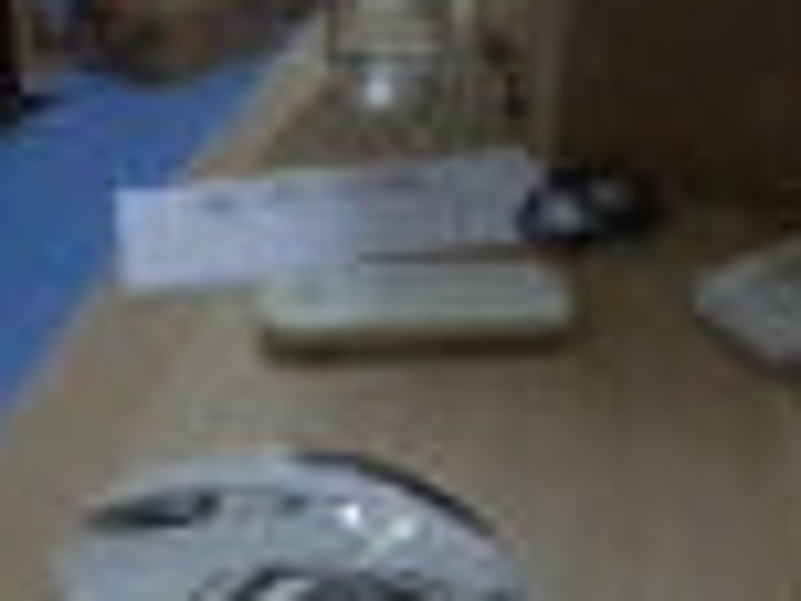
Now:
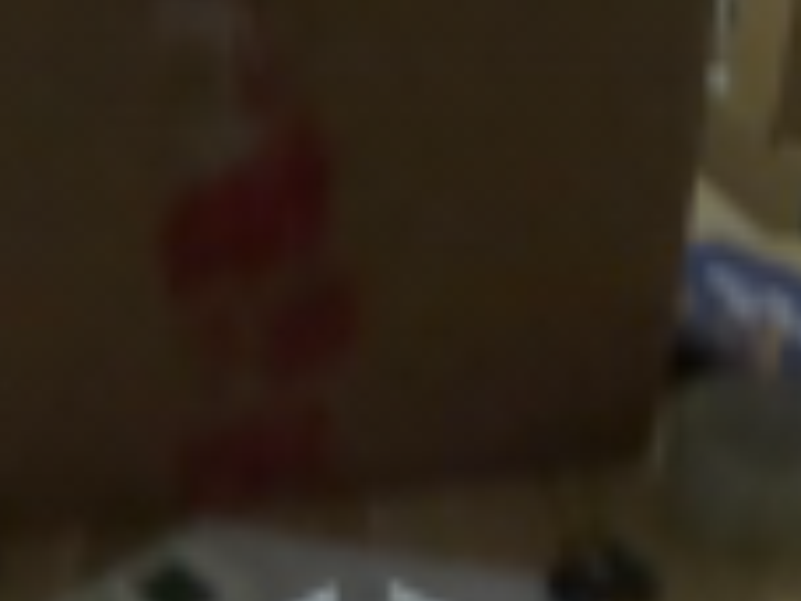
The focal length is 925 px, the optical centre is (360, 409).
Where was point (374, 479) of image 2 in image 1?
out of view
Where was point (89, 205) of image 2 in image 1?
out of view
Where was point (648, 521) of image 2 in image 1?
out of view
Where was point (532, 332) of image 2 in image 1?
out of view
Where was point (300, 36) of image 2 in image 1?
out of view
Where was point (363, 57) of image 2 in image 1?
out of view
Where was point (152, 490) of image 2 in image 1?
out of view
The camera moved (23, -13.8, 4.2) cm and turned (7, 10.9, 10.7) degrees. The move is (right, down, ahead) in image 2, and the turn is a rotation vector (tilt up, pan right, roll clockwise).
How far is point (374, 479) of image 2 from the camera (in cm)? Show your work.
In image 1: out of view, so can't triangulate
Depth ≈ 46.8 cm
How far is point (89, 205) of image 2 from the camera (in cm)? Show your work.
In image 1: out of view, so can't triangulate
Depth ≈ 35.8 cm
